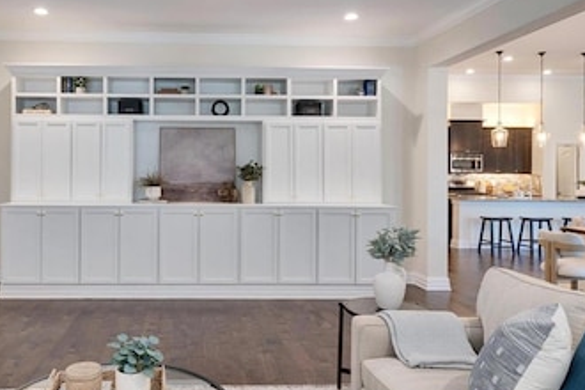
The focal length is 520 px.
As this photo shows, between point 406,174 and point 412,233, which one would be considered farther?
point 406,174

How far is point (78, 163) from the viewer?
18.6ft

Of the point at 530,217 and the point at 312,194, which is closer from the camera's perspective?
the point at 312,194

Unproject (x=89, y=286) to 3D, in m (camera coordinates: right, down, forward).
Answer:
(-2.24, 1.00, 5.40)

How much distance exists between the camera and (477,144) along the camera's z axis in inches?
444

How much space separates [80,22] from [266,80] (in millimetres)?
2231

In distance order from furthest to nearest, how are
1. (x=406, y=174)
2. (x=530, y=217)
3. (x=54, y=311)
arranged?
(x=530, y=217) → (x=406, y=174) → (x=54, y=311)

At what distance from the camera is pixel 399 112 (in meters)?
6.83

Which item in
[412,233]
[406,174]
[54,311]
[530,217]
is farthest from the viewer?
[530,217]

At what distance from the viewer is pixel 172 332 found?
427 cm

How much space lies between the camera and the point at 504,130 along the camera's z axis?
1062 centimetres

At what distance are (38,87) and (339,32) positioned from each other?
141 inches

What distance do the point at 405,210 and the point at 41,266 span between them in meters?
4.43

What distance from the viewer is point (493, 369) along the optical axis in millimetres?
1828

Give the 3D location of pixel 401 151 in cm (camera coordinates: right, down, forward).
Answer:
(131, -53, 687)

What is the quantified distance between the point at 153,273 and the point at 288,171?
197 centimetres

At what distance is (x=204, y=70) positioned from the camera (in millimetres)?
6066

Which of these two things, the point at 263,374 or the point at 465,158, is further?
the point at 465,158

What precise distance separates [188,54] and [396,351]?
4.76 metres

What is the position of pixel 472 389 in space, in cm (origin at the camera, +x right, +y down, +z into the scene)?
(60, 67, 188)

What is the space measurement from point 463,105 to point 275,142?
240 inches

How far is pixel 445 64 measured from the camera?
20.9 ft

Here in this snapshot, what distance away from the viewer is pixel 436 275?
6.47 meters
